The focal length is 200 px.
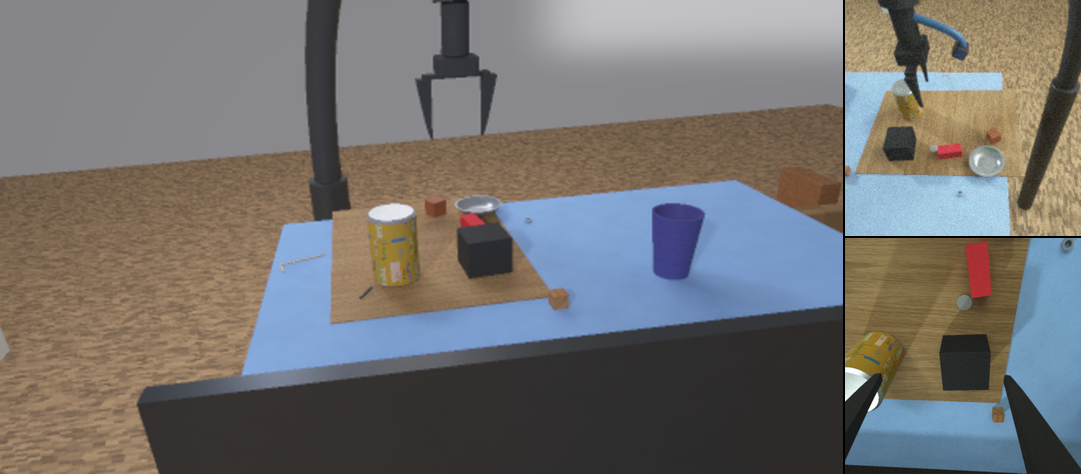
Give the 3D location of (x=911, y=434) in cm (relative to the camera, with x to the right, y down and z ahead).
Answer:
(-11.7, 17.9, 45.3)

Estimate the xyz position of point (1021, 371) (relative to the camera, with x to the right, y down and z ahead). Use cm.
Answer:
(10.6, 2.7, 36.3)

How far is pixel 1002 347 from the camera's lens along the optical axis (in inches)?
13.19

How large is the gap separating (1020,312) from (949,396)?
0.202 metres

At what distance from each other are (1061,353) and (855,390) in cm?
32.0

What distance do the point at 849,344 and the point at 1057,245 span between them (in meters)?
0.344

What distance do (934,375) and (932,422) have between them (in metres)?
0.128

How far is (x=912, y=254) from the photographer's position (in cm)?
26.3

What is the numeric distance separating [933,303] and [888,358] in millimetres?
103

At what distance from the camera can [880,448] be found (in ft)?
1.575

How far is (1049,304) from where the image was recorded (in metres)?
0.301

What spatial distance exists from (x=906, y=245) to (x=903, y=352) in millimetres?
163

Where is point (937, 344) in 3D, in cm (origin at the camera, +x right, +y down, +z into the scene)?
(-4.3, -1.8, 33.2)

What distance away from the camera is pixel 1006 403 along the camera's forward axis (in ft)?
1.320

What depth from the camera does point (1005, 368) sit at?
0.357 meters

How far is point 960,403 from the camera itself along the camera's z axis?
403 millimetres

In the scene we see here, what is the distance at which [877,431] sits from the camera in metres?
0.449

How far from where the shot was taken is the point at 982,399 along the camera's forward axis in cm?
39.3
